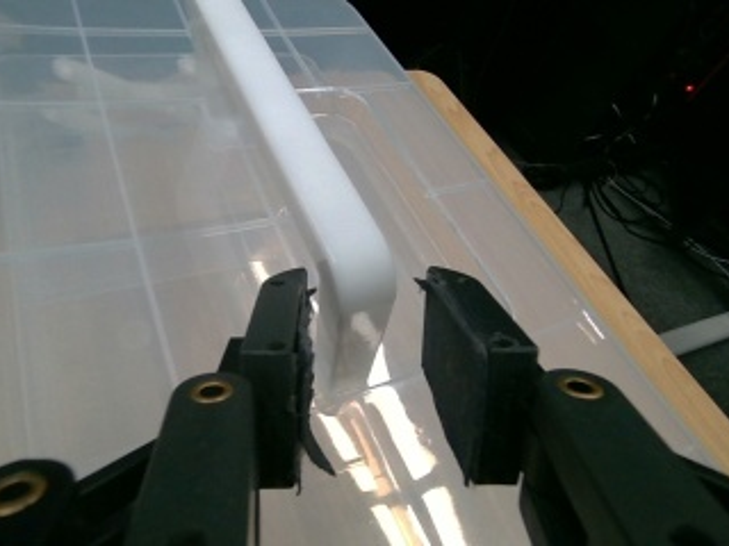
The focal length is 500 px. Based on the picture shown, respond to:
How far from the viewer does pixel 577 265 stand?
18.30 inches

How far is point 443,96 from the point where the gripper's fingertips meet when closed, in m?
0.519

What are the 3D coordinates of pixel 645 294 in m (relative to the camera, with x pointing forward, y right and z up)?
(1.498, 0.814, -0.063)

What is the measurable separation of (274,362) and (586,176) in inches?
72.44

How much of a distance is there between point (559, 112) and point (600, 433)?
65.71 inches

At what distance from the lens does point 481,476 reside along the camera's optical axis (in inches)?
3.18

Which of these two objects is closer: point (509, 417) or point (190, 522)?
point (190, 522)

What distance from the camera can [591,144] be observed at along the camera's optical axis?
1.609 metres

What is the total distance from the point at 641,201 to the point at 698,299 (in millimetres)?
398

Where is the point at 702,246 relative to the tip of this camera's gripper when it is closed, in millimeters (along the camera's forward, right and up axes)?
(1574, 1095, 92)

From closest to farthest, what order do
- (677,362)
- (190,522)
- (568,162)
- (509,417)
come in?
(190,522)
(509,417)
(677,362)
(568,162)

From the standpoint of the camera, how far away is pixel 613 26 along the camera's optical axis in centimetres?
135.4

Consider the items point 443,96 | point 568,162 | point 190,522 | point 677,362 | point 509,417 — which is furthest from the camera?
point 568,162

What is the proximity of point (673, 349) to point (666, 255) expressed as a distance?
16.09 inches

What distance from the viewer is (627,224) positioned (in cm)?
168.6

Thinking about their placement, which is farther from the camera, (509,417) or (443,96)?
(443,96)

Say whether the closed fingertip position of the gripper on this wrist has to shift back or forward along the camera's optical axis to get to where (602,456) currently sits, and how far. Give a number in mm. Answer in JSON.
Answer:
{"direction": "back", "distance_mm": 54}

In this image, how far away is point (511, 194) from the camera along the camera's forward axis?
503 millimetres

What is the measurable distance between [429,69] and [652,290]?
92.5 cm

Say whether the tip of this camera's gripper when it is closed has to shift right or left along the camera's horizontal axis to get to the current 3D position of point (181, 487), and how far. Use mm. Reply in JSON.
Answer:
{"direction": "left", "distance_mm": 20}

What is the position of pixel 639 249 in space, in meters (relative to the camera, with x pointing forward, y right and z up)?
(1.619, 0.859, 0.075)

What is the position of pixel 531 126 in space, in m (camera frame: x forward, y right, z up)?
(1.633, 0.535, 0.473)

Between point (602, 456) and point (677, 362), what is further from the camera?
point (677, 362)

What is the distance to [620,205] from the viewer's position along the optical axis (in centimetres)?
173.6

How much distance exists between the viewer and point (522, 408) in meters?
0.078

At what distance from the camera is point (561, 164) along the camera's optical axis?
5.325ft
